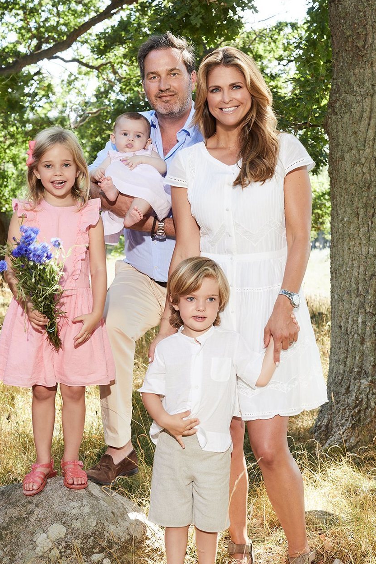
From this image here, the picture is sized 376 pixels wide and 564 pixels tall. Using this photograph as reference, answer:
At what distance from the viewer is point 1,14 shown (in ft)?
43.3

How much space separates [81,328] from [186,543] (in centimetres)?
119

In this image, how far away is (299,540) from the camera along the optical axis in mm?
2958

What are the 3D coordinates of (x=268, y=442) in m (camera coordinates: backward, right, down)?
(-2.86, 0.37, 0.74)

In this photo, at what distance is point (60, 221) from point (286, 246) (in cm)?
122

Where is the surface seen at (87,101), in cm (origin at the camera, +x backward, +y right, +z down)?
(-1658, -266, -477)

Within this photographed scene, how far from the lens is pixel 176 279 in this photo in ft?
9.37

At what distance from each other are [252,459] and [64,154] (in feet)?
9.15

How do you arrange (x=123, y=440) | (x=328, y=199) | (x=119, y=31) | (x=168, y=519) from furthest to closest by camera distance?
(x=328, y=199), (x=119, y=31), (x=123, y=440), (x=168, y=519)

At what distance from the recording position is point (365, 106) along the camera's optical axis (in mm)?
4653

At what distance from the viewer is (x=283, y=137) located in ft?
9.89

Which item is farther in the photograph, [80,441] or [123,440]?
[123,440]

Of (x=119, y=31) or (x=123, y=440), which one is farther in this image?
(x=119, y=31)

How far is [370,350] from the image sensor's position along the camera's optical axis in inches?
183

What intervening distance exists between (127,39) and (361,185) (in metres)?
7.27

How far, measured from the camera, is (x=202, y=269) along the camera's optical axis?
2.81 meters

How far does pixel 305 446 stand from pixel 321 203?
46.8 feet

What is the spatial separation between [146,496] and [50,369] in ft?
3.99

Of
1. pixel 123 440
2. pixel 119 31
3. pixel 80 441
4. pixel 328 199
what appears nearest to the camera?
pixel 80 441

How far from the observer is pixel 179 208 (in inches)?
125

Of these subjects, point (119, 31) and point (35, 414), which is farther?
point (119, 31)

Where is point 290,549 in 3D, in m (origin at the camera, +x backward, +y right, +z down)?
(-2.98, 0.50, 1.29)

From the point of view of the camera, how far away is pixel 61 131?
3312 mm
